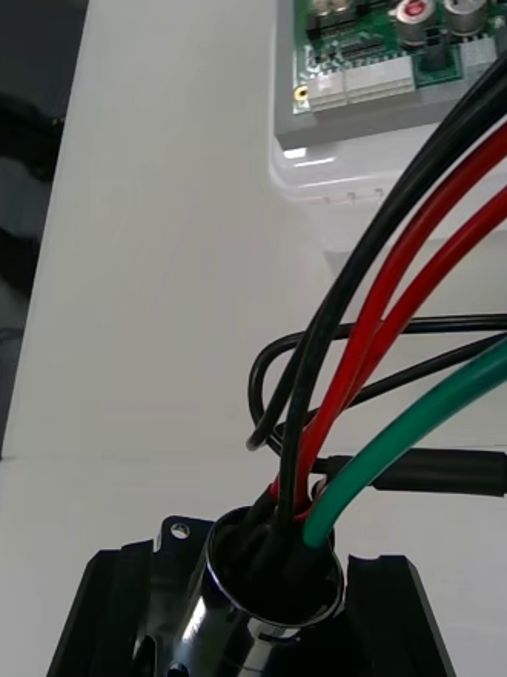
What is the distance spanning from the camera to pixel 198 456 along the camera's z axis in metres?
0.42

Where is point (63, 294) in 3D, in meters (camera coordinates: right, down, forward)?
(-0.161, -0.038, 0.515)

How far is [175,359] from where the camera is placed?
456 mm

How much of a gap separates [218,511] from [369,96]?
0.27 metres

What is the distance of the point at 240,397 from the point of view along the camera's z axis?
42.7 centimetres

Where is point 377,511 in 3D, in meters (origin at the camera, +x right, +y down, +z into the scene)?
(0.074, 0.104, 0.367)

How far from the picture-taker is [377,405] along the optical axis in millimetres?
386

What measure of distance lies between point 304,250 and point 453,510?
8.09 inches

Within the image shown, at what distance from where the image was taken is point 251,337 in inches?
17.32

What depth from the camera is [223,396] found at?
43.2cm

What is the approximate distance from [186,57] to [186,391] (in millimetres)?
332

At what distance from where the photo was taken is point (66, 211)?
0.55 m

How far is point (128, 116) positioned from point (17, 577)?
40.4cm

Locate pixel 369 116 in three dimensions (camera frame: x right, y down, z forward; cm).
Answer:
(5.6, -10.7, 28.3)

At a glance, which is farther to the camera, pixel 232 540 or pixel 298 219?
pixel 298 219

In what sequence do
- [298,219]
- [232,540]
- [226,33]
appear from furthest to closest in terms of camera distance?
[226,33] > [298,219] > [232,540]

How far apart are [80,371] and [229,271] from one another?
0.466 feet

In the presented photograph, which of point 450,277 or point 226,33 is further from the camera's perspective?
point 226,33

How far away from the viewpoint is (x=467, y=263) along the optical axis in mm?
396

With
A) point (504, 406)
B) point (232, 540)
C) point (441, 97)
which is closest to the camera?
point (232, 540)

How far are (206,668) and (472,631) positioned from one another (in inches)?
11.35

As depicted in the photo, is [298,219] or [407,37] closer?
[407,37]

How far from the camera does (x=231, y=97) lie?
52.8 centimetres
